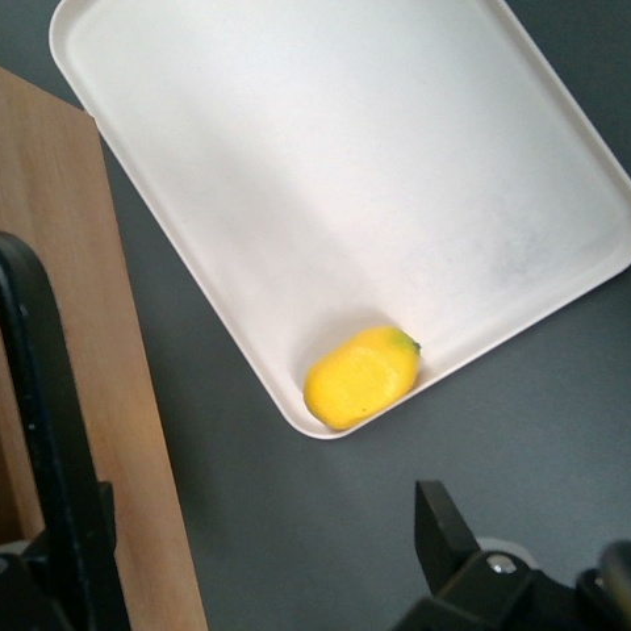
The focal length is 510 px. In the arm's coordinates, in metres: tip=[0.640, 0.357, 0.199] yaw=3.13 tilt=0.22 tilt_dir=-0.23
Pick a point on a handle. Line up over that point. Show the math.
Handle: pixel (30, 342)
Going straight down, the gripper lands at: (337, 378)
Gap right in the image ~ -0.032 m
Gap up in the image ~ 0.053 m
Image right, in the arm's axes = (cos(yaw), sin(yaw)) = (cos(3.13), sin(3.13)) = (-1.000, 0.012)
Image up, in the arm's axes = (-sin(yaw), cos(yaw)) = (-0.012, -1.000)
Move = gap right * image right + gap up * image up = -0.032 * (-1.000, 0.012) + 0.053 * (-0.012, -1.000) = (0.031, -0.053) m
Goal = tip + move = (0.640, 0.357) + (0.031, -0.053) = (0.671, 0.304) m
Length of the move = sqrt(0.031**2 + (-0.053)**2) = 0.061 m
Lined up before moving (within 0.02 m)? 0.061 >= 0.02, so no
